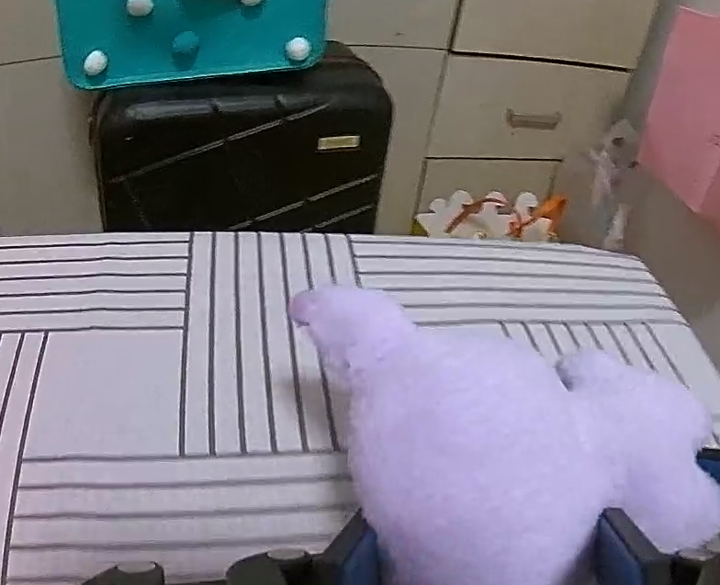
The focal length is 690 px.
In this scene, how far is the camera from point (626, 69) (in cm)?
105.0

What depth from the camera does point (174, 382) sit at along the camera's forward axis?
22.8 centimetres

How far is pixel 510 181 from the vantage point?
115.1 centimetres

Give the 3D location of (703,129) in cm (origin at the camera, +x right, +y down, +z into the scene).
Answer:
(43.4, -22.1, 79.2)

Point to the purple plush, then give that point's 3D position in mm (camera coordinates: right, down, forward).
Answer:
(487, 468), at (26, 36, 135)

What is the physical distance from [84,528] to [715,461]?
17.8 centimetres

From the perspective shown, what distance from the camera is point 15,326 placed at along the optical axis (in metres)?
0.24

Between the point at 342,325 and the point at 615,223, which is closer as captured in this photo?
the point at 342,325

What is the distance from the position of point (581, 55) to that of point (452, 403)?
1.02 m

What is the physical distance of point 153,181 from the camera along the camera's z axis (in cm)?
73.2

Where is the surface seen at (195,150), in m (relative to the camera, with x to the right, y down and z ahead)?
(-0.182, -0.155, 0.723)

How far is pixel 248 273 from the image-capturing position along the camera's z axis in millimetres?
278

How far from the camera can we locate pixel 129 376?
0.23 m

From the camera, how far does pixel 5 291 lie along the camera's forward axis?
0.25 m

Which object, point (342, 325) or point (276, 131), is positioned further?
point (276, 131)

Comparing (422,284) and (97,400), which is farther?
(422,284)

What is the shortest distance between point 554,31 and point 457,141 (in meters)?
0.23

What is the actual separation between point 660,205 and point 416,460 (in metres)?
0.97
